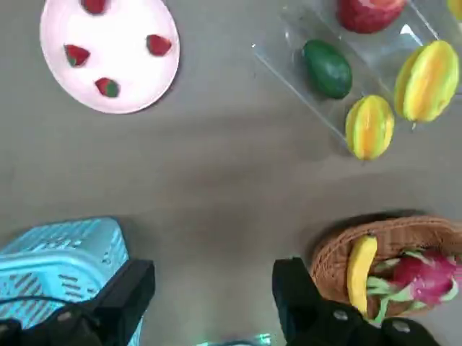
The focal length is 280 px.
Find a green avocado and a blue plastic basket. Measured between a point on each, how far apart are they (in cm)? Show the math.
Green avocado: at (329, 70), depth ~ 40.0 cm
Blue plastic basket: at (66, 261), depth ~ 35.1 cm
Gap across the image ~ 43.6 cm
Depth gap = 40.0 - 35.1 = 4.9 cm
Total distance = sqrt(gap across the image**2 + depth gap**2) = sqrt(43.6**2 + 4.9**2) = 43.9 cm
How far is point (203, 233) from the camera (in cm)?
56.4
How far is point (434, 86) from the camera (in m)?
0.354
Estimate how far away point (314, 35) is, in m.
0.459
